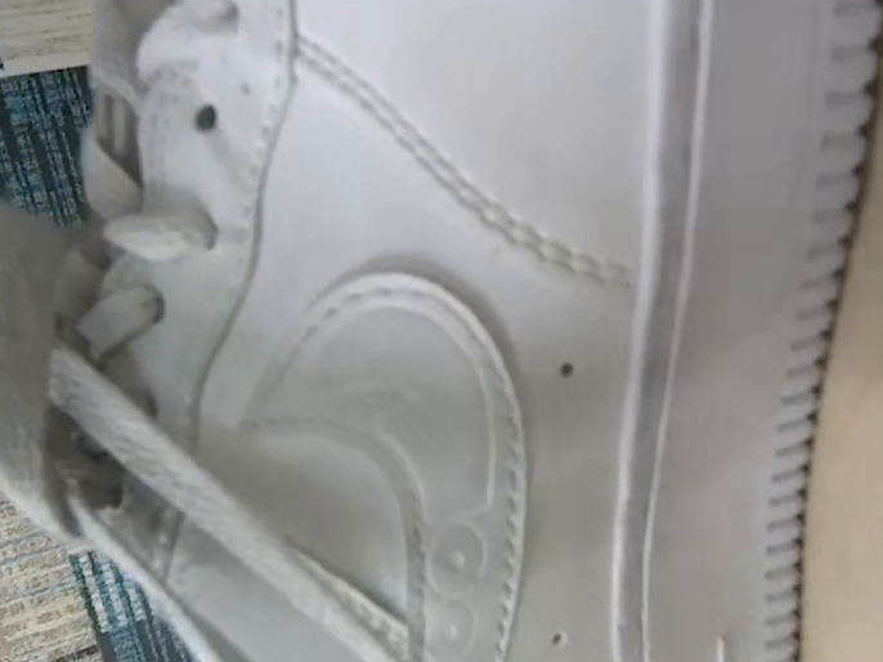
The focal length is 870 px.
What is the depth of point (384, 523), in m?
0.120
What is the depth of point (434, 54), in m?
0.100
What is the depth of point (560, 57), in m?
0.095
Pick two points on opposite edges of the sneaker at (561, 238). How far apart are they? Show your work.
Physical span ≈ 11.0 cm
Edge pixels: (101, 213), (844, 254)
Span in the image = sqrt((844 - 101)^2 + (254 - 213)^2) = 744 px
